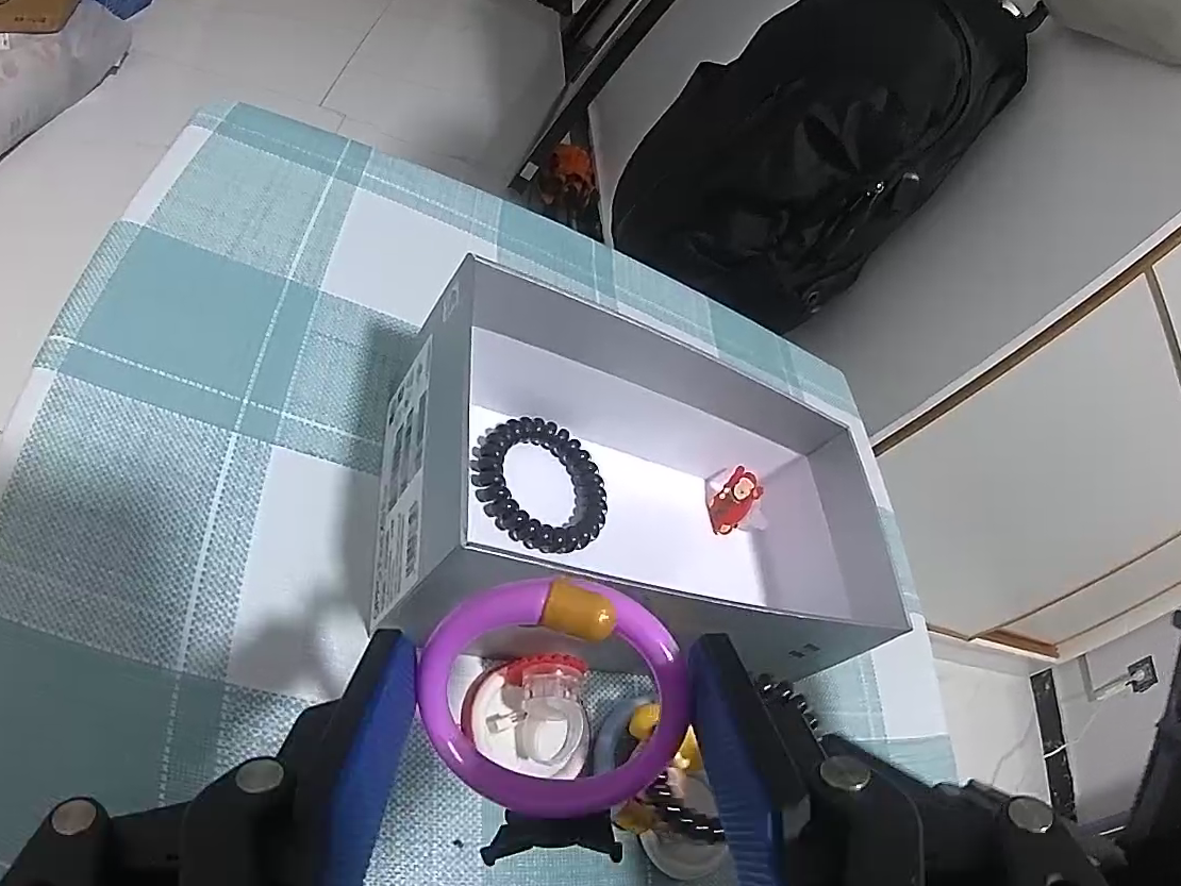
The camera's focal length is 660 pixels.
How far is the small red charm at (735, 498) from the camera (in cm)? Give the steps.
Real size: about 2.9 cm
Edge pixels: (712, 526), (755, 476)
Apparent size = sqrt((755 - 712)^2 + (526 - 476)^2) = 66 px
Depth = focal length * real size / apparent size = 660 * 2.9 / 66 = 29.0 cm
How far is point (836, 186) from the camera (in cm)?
45.0
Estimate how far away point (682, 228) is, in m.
0.553
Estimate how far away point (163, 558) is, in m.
0.152
